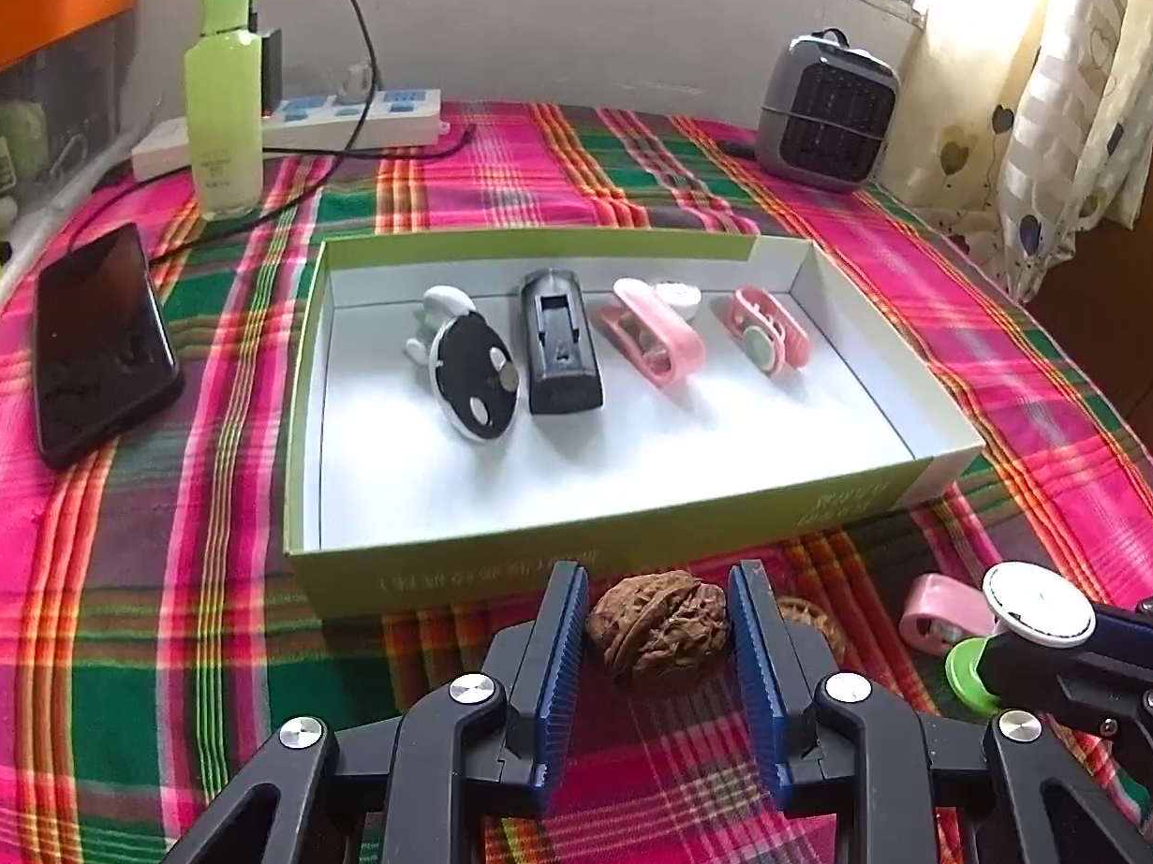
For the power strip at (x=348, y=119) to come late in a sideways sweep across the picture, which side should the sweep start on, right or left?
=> right
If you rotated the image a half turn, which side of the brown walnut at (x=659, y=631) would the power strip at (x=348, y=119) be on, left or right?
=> right
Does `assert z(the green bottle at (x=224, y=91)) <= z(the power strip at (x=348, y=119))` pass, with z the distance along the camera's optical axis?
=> yes
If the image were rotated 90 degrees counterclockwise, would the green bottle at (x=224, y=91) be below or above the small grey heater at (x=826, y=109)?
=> below
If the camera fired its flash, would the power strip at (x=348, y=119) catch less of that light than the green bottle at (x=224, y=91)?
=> yes
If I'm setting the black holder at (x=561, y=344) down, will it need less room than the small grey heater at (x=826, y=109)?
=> yes
